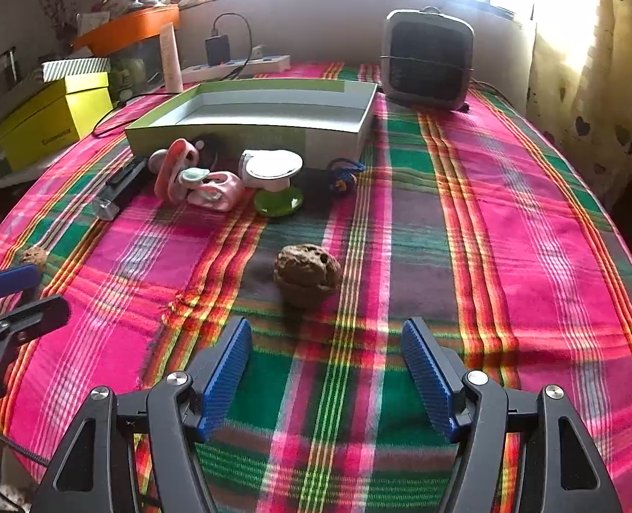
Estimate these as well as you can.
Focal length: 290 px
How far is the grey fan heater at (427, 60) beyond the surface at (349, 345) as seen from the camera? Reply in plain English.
146 millimetres farther.
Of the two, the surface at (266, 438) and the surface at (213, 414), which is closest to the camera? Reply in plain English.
the surface at (213, 414)
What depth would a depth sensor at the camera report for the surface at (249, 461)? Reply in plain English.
Its depth is about 87 millimetres.
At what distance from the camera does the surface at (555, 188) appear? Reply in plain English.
Looks like 202 millimetres.
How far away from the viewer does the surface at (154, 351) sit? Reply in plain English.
Approximately 117 millimetres.
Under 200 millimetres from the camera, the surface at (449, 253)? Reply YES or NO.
YES
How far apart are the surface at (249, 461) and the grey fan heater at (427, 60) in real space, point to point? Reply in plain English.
Estimated: 397 millimetres.
